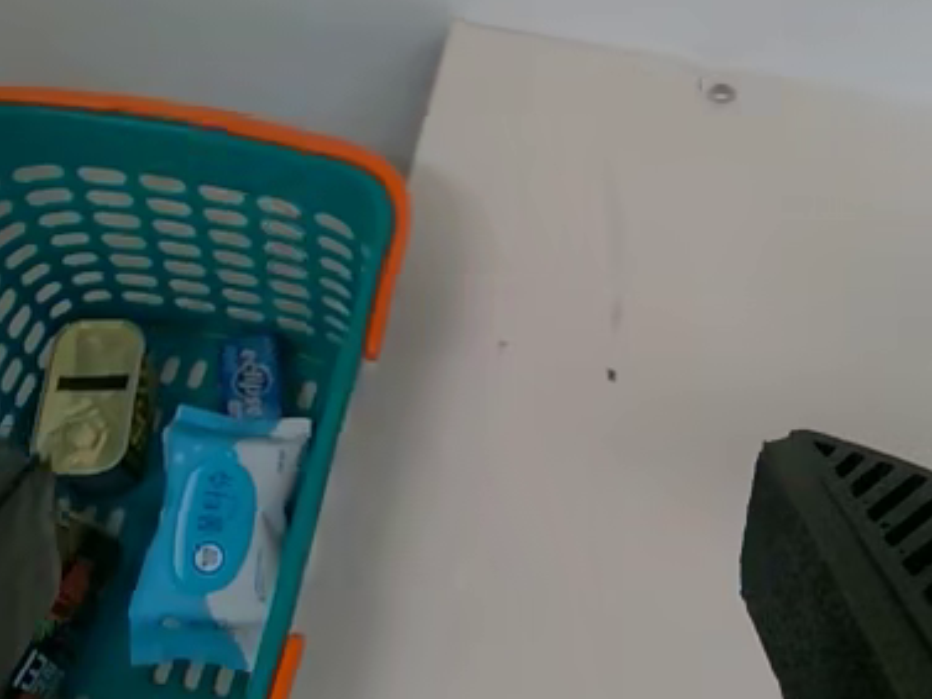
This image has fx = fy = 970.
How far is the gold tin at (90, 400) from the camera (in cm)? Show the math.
Real size ≈ 6.2 cm
Edge pixels: (40, 400), (149, 400)
Size in the image = 149 - 40 = 109 px
Depth = focal length × real size / size in the image = 970 × 6.2 / 109 = 55.2 cm
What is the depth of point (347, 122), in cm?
69.2
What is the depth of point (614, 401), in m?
0.488
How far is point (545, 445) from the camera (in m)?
0.476
